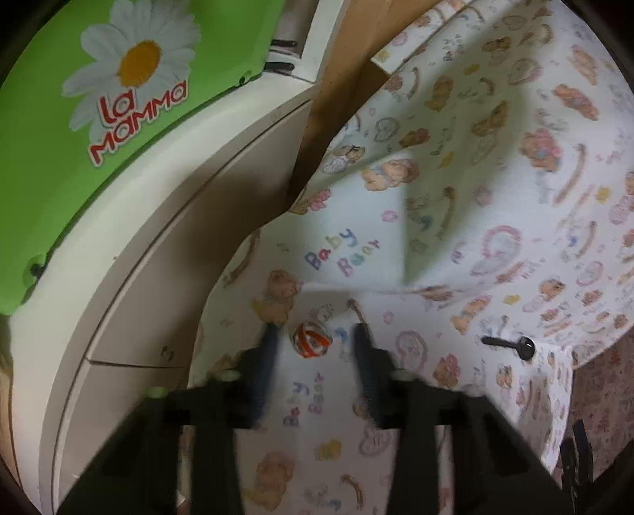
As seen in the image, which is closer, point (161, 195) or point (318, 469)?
point (318, 469)

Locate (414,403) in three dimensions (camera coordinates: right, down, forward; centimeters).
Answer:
(3.1, 4.2, 6.2)

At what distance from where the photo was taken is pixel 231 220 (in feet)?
0.99

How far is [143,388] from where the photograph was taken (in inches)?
9.36

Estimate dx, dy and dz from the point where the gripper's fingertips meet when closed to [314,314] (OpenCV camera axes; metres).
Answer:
(0.000, -0.003, 0.032)

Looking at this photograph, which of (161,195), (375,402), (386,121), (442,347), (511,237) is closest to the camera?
(375,402)

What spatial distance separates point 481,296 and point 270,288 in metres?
0.17

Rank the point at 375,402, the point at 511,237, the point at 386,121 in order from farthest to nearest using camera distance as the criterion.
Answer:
the point at 386,121 → the point at 511,237 → the point at 375,402

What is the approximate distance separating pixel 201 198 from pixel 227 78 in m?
0.14

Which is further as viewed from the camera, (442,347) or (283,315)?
(442,347)

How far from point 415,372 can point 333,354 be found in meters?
0.07

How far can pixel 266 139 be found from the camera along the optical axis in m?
0.26

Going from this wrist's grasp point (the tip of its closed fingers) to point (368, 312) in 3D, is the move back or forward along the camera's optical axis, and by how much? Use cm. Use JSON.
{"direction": "forward", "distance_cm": 4.3}

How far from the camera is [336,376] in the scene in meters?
0.15

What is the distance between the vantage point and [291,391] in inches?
5.49

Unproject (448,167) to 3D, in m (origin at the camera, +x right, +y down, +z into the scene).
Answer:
(0.082, -0.061, 0.123)

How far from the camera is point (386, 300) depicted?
17.6cm

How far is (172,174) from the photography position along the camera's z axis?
0.516ft

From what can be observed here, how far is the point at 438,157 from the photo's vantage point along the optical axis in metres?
0.14

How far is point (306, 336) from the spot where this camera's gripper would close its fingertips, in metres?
0.03

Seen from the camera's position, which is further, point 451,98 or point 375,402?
point 451,98

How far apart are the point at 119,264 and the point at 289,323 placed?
0.417 ft

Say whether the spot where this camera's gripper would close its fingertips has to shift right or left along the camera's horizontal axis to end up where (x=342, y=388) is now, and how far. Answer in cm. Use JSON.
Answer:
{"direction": "right", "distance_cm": 1.9}

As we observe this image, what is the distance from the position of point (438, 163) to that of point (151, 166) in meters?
0.22

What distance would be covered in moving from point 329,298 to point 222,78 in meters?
0.24

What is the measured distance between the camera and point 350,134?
25.7cm

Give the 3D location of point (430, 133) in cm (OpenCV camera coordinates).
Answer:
(10.4, -11.9, 17.6)
